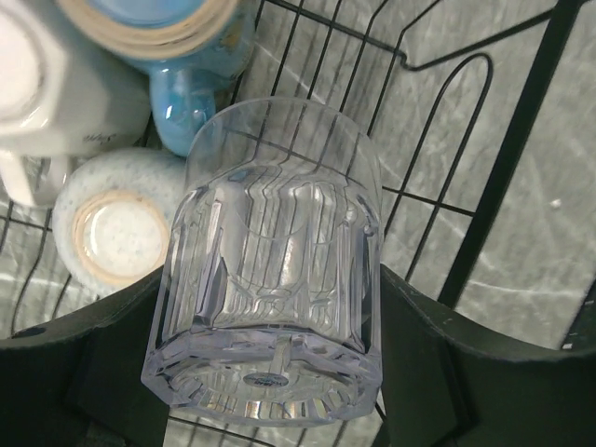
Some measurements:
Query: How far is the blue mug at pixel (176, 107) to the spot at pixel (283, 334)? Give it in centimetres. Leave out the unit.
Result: 13.5
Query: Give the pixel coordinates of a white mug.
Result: (47, 103)
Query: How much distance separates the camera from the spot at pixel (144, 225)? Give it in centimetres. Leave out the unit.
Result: 19.5
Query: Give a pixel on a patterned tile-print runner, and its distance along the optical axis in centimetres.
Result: not visible
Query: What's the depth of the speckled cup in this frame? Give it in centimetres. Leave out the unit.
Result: 19.4
